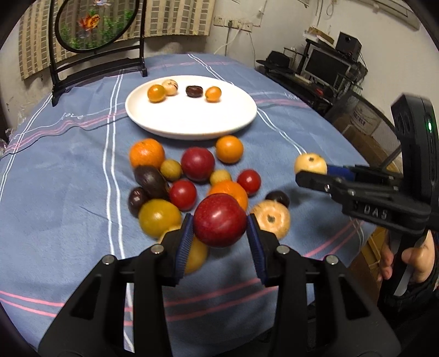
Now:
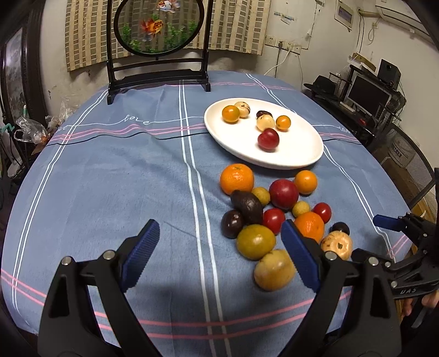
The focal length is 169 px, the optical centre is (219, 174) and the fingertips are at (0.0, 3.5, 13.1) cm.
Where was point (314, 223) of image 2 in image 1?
[228, 193]
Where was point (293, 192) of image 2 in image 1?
[206, 161]
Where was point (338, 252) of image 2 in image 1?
[269, 227]
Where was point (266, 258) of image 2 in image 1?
[162, 235]
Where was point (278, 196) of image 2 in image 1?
[190, 167]
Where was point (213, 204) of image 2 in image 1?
[124, 184]
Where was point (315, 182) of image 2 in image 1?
[240, 147]
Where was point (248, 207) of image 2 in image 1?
[145, 181]
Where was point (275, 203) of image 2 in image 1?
[188, 175]
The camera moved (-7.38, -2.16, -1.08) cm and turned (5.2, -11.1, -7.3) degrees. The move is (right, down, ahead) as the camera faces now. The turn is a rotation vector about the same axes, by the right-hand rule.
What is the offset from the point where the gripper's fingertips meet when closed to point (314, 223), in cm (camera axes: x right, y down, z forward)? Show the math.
Match in image 1: (228, 193)
Lens distortion: too large to triangulate
Estimated depth ≈ 16.9 cm
Right of the camera ≈ 11.1 cm
Down from the camera ≈ 5.7 cm
Offset = (right, down, depth) - fingertips = (11.1, 5.7, 16.9) - (0.0, 3.5, 13.1) = (11.1, 2.2, 3.8) cm
Between the fingers? no
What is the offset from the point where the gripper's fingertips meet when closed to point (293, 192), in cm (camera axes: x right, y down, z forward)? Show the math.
Match in image 1: (206, 161)
Lens distortion: too large to triangulate
Estimated depth ≈ 20.4 cm
Right of the camera ≈ 9.7 cm
Down from the camera ≈ 2.4 cm
Offset = (right, down, depth) - fingertips = (9.7, 2.4, 20.4) - (0.0, 3.5, 13.1) = (9.7, -1.1, 7.3) cm
Between the fingers? no
